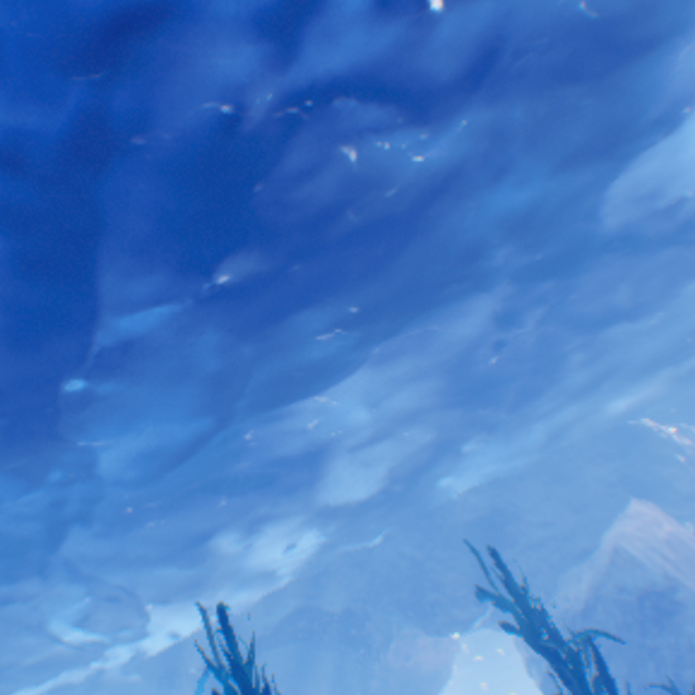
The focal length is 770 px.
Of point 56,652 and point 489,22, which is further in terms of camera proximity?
point 56,652

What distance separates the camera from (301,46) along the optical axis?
7482 mm

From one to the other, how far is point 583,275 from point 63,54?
9441mm

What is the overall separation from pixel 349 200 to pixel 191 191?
2.11m

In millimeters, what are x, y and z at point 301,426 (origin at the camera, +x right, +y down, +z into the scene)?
(-886, 1412, 13678)

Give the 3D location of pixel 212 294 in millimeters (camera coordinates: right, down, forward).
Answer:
(-1791, -685, 9833)

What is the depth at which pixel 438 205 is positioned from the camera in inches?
406

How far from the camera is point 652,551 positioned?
15.5m

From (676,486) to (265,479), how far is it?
1017 centimetres

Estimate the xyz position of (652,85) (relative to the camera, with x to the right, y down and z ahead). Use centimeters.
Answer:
(371, -326, 1020)

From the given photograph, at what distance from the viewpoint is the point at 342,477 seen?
1615 centimetres

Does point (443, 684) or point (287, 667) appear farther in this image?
point (443, 684)

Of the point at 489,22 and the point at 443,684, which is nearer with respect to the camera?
the point at 489,22

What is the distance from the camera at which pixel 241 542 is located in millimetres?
16851

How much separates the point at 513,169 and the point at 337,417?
5548 mm

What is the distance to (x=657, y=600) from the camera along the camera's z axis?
1494 centimetres

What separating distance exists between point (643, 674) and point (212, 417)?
9.84 metres

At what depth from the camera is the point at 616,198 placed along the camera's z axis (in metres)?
11.9

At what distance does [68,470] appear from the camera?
38.5 feet

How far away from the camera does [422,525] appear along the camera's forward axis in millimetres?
19939

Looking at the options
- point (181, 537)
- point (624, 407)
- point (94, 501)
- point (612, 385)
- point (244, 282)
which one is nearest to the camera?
point (244, 282)

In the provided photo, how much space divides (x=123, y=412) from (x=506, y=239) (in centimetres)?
615

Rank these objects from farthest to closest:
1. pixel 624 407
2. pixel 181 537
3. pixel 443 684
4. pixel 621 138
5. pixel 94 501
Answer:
1. pixel 443 684
2. pixel 624 407
3. pixel 181 537
4. pixel 94 501
5. pixel 621 138
